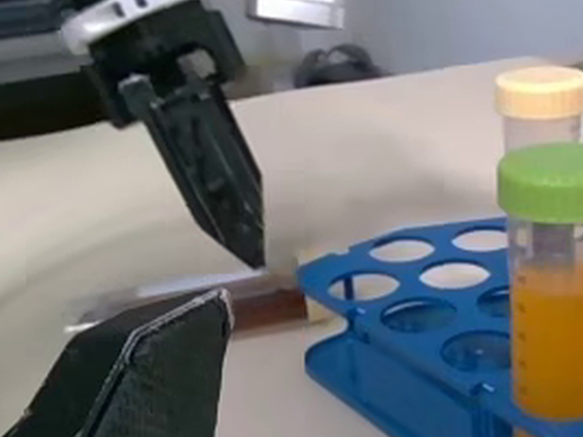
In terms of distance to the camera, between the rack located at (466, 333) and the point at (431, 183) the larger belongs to the point at (431, 183).
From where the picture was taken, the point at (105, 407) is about 0.07 metres away.
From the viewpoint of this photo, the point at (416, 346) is 0.28 metres away.
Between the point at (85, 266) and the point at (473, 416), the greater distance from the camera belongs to the point at (85, 266).
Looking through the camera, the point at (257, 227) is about 0.37 metres away.
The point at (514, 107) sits 0.30 metres from the camera.
